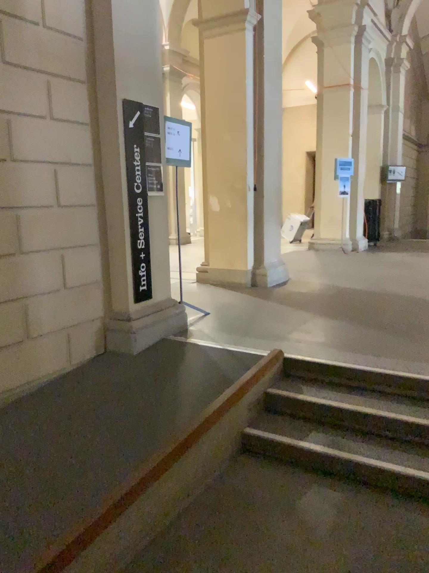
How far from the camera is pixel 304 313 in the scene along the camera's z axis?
4383 mm

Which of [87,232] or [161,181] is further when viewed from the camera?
[161,181]

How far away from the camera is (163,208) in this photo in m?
3.89

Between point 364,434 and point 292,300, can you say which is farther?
point 292,300

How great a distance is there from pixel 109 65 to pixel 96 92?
0.67 feet

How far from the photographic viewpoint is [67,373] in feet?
10.9

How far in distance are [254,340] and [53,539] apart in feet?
7.66

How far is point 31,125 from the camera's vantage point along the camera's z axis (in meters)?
2.97

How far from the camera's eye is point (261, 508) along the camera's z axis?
7.80ft

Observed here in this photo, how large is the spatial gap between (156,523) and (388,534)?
3.48 ft

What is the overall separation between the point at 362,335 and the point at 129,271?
75.1 inches

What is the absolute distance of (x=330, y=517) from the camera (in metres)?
2.30

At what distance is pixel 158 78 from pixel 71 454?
9.24 ft

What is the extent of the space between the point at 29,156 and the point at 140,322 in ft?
4.64

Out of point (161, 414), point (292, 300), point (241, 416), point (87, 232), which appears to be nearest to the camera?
point (161, 414)

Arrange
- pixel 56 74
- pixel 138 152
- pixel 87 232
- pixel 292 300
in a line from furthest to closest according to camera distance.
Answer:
pixel 292 300, pixel 138 152, pixel 87 232, pixel 56 74

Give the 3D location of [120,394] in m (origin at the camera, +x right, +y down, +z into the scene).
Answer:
(-0.59, 0.68, 2.99)

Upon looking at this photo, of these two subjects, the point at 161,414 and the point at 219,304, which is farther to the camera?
the point at 219,304

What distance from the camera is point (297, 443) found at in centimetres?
271

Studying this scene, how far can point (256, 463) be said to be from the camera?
278 centimetres

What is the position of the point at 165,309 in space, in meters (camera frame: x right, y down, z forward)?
(-0.42, 0.20, 3.99)

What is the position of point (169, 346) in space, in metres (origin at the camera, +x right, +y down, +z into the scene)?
(-0.36, 0.48, 3.73)

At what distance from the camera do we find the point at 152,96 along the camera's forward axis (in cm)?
373
